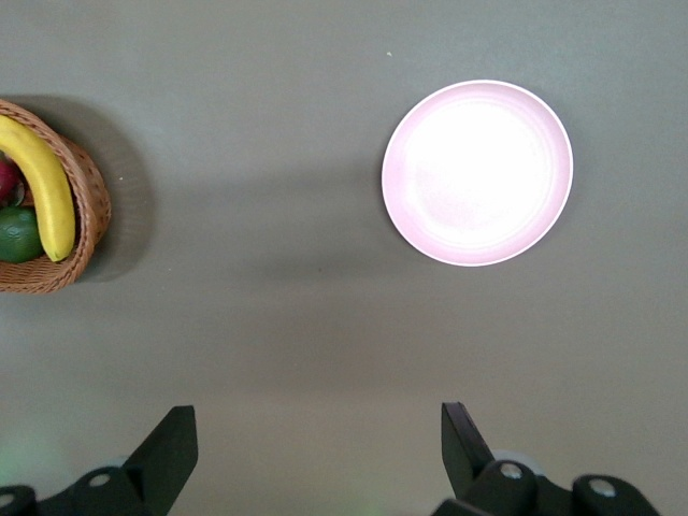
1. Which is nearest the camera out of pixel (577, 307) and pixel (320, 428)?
Pixel (577, 307).
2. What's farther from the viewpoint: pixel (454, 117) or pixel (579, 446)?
Pixel (579, 446).
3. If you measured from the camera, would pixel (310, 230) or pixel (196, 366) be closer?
Pixel (310, 230).
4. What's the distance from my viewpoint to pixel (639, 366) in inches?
19.6 inches.
